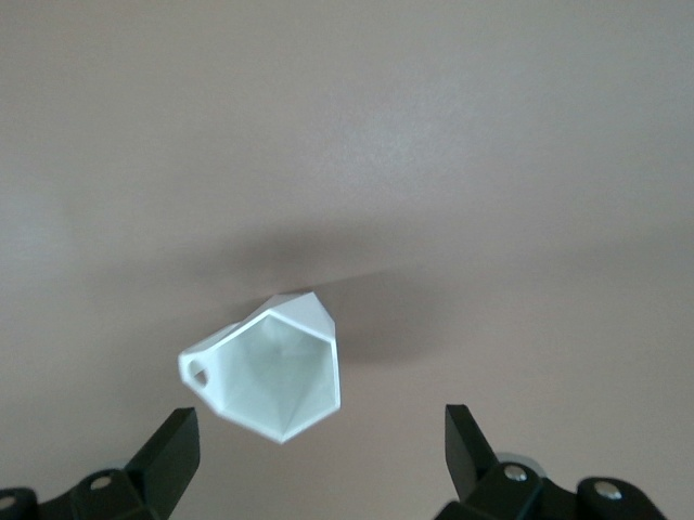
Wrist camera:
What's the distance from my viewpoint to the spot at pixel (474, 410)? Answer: The camera is 37.0 cm from the spot at pixel (474, 410).
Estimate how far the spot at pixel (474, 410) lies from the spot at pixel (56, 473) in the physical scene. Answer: Roughly 39.0 cm in a straight line.
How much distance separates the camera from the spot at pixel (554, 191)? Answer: The camera is 33.6 cm from the spot at pixel (554, 191).
